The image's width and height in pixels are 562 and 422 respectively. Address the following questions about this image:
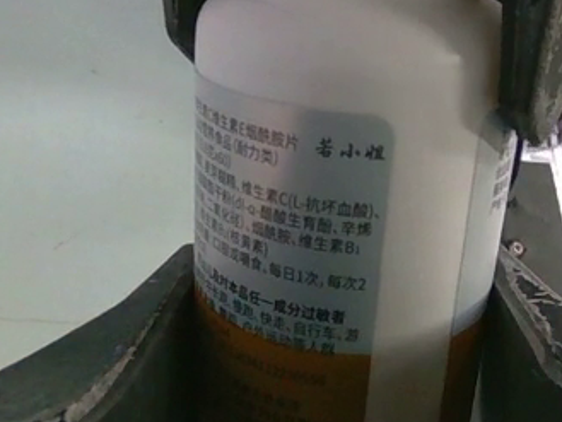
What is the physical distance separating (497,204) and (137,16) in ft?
1.304

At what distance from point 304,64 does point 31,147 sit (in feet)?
1.131

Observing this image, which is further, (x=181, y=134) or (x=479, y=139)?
(x=181, y=134)

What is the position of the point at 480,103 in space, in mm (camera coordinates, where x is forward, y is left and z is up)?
(93, -26, 14)

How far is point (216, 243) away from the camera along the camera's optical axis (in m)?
0.109

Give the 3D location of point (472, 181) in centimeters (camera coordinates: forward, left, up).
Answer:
(9.7, -2.6, 0.4)

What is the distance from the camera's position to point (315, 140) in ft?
0.304

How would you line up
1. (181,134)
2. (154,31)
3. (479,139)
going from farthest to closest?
(154,31) > (181,134) > (479,139)

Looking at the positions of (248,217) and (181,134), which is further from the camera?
(181,134)

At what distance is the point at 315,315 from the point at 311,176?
20 mm

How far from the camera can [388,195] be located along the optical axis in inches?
3.71

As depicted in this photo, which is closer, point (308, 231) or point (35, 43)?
point (308, 231)

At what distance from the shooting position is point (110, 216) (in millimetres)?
400

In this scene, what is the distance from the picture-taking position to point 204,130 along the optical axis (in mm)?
106

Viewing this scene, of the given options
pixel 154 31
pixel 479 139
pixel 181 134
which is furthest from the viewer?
pixel 154 31

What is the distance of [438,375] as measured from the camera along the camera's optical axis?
0.357 ft

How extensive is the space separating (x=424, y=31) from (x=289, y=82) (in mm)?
18

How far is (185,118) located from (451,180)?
0.356m

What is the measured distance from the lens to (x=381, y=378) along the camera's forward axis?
0.345ft

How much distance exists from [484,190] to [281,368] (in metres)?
0.038

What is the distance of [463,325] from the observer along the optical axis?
0.108 meters

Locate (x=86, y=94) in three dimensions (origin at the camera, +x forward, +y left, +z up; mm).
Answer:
(429, 110, 67)

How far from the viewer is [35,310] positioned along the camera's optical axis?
14.52 inches
